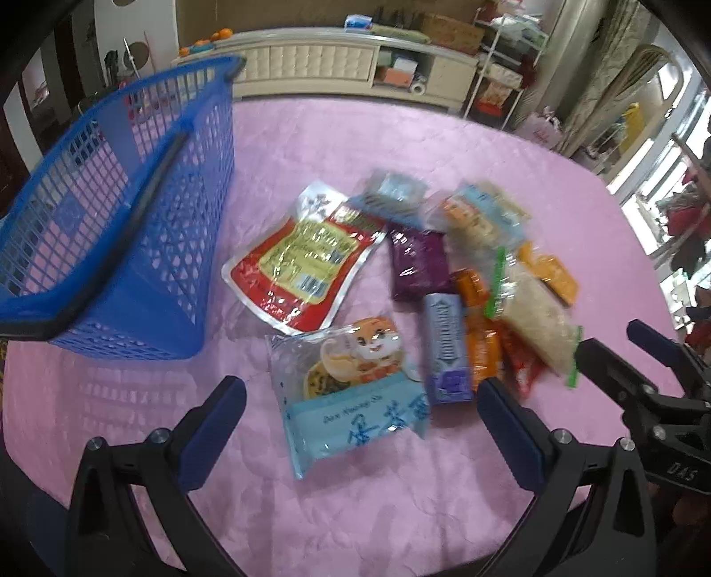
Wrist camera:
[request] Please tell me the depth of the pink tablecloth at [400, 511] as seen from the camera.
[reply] about 5.8 in
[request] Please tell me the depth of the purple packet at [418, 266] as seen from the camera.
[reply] about 8.9 in
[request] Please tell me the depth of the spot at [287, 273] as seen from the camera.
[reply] about 8.1 in
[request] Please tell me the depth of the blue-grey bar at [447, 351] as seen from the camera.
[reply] about 7.6 in
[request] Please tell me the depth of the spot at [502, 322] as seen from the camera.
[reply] about 7.6 in
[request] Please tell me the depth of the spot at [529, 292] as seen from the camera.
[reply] about 7.7 in
